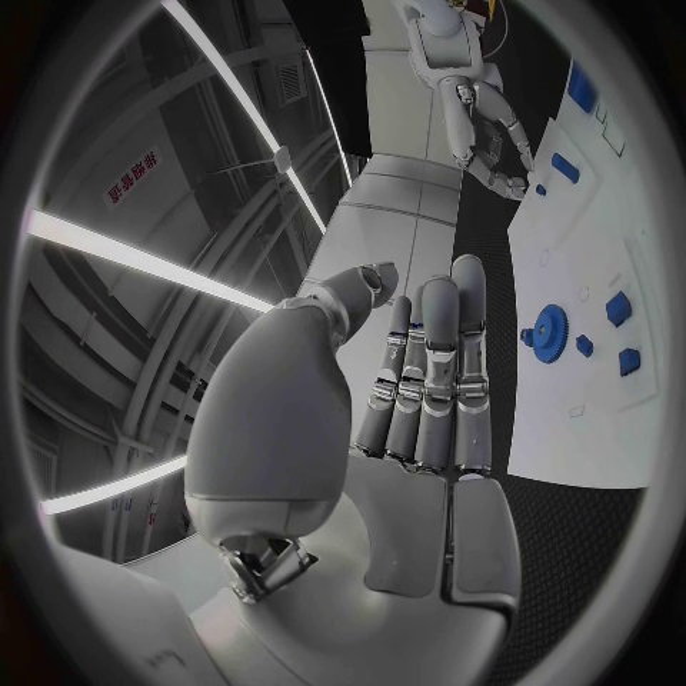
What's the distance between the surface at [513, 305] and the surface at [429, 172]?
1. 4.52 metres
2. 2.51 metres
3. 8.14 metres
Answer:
2
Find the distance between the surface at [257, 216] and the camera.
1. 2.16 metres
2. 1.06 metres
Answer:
1
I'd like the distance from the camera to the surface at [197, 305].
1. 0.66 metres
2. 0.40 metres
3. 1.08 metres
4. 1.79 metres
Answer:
4
